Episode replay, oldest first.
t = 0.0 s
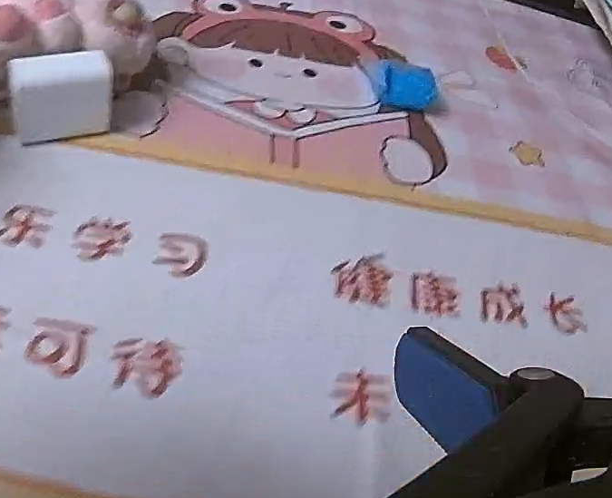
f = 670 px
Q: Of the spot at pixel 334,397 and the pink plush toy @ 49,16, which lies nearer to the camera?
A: The spot at pixel 334,397
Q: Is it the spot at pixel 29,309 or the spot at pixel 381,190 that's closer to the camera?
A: The spot at pixel 29,309
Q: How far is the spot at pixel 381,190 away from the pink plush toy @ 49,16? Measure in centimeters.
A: Roughly 20.4 centimeters
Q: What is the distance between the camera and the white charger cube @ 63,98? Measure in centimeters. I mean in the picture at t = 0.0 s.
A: Roughly 32.5 centimeters
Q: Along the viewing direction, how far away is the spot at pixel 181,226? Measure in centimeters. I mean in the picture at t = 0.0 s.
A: Roughly 32.1 centimeters
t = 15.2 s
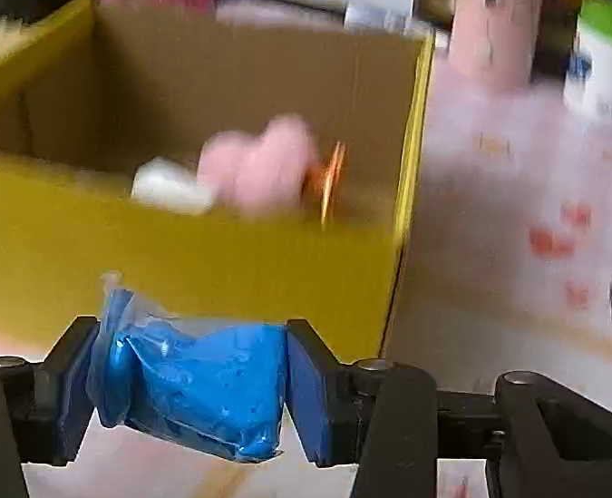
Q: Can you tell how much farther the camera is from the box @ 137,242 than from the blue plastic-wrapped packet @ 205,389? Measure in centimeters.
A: Roughly 14.4 centimeters
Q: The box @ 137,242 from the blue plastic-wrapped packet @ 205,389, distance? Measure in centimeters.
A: Roughly 15.5 centimeters
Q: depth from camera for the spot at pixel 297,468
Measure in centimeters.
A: Roughly 29.7 centimeters
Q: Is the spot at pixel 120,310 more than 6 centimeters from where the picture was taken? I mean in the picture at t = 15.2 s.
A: Yes
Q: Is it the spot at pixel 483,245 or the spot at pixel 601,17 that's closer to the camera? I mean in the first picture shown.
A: The spot at pixel 483,245
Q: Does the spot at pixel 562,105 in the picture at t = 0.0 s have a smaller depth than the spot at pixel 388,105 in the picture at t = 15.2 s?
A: No
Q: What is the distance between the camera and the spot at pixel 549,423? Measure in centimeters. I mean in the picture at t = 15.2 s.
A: Roughly 8.8 centimeters
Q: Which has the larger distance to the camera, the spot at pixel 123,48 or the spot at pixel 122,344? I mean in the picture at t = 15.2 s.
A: The spot at pixel 123,48
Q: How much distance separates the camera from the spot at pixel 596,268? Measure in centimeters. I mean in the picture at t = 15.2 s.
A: Roughly 42.2 centimeters
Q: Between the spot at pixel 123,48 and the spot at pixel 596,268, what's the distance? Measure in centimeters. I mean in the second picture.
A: Roughly 35.7 centimeters
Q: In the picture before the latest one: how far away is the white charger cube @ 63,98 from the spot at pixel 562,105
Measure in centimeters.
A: Roughly 37.6 centimeters
